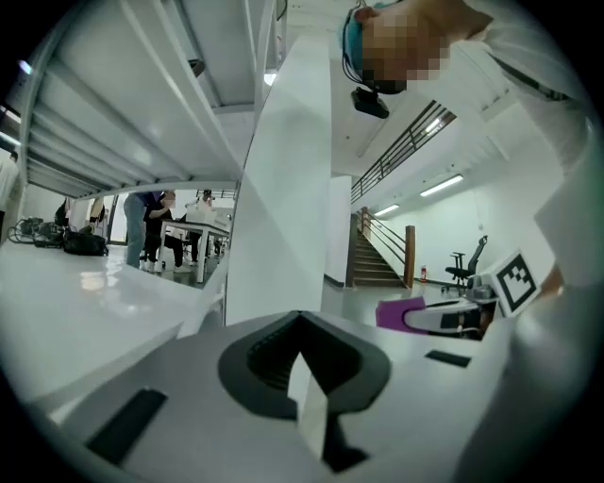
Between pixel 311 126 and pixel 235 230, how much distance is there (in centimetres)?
35.2

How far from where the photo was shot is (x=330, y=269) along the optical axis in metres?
2.872

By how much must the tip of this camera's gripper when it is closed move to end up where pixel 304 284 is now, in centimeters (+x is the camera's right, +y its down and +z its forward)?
(0.0, 4.1, 19.1)

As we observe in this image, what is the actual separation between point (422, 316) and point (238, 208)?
391 mm

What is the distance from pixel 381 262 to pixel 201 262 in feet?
11.409

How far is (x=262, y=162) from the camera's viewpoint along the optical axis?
1.030 ft

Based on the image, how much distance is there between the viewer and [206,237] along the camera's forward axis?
1665 mm

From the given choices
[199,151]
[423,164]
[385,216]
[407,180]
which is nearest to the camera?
[199,151]

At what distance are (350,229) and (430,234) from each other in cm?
258.4

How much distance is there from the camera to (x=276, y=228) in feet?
1.003

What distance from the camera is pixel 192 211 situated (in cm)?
158.2

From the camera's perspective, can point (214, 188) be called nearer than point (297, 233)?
No

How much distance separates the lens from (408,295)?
6.011 feet

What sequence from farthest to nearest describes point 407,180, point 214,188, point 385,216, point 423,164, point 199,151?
point 385,216, point 407,180, point 423,164, point 214,188, point 199,151

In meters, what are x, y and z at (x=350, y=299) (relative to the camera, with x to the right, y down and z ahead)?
(0.616, 0.725, 1.632)

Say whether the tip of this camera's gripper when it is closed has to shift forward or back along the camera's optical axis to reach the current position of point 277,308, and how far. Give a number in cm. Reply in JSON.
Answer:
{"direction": "forward", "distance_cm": 18.2}

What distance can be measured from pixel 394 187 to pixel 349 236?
6.574ft

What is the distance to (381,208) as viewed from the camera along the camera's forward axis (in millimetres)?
4311

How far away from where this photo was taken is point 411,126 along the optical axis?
7.067 feet

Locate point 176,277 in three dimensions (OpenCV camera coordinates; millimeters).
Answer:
(-1645, 491, 1510)

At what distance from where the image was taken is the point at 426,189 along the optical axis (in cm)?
281.2

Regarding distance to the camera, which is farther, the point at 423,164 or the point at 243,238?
the point at 423,164

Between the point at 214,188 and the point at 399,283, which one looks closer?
the point at 214,188

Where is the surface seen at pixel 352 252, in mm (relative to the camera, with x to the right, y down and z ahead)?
(896, 197, 2375)

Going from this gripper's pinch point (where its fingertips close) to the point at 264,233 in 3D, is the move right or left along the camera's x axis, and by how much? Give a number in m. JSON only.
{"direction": "left", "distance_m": 0.086}

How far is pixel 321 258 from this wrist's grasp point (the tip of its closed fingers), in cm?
20.4

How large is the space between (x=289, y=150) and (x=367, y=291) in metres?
2.230
